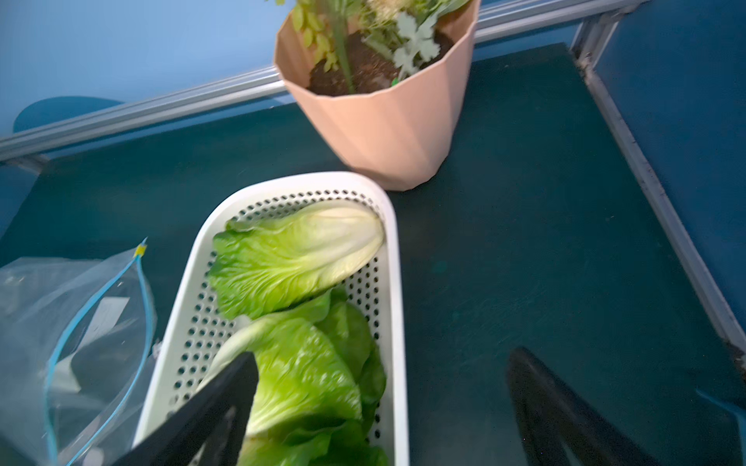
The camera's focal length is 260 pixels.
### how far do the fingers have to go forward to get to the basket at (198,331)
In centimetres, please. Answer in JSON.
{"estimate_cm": 14.2}

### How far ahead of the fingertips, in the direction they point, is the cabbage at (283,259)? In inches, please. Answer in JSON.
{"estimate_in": 6.0}

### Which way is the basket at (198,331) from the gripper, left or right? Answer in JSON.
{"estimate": "left"}

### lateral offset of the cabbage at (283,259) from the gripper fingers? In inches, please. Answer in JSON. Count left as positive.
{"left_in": 3.7}

